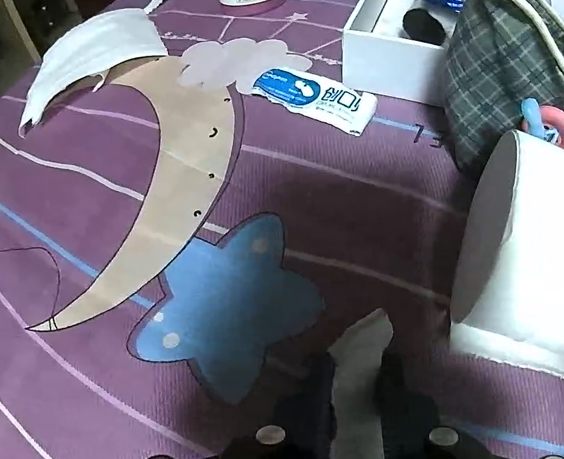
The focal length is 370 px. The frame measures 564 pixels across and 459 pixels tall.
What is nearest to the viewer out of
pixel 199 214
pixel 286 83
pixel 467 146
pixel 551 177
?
pixel 551 177

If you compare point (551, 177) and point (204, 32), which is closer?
point (551, 177)

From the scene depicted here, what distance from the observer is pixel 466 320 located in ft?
0.332

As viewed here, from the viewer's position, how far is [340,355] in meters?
0.122

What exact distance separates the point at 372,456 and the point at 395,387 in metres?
0.030

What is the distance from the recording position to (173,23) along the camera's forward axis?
27.6 cm

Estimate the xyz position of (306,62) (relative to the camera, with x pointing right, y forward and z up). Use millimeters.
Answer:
(11, 216, 105)

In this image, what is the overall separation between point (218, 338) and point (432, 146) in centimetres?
13.3

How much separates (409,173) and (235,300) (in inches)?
3.76

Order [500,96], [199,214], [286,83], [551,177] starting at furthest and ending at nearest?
[286,83] > [199,214] > [500,96] > [551,177]

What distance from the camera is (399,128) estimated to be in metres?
0.178

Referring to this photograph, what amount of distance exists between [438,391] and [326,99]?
0.152 m

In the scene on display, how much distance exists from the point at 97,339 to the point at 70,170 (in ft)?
0.367

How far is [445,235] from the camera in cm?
14.4

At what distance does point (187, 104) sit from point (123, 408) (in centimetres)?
16.5

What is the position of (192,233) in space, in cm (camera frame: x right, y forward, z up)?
(-4.0, 16.2, -0.1)

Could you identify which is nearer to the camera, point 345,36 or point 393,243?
point 393,243

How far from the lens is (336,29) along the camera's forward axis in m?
0.236

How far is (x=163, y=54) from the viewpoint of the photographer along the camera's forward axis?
0.791 ft

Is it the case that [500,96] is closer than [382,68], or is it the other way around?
[500,96]

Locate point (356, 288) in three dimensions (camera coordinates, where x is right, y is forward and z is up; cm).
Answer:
(2.8, 13.8, -2.3)

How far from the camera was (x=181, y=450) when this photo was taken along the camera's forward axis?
0.380 ft

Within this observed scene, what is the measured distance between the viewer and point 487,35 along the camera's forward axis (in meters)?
0.098
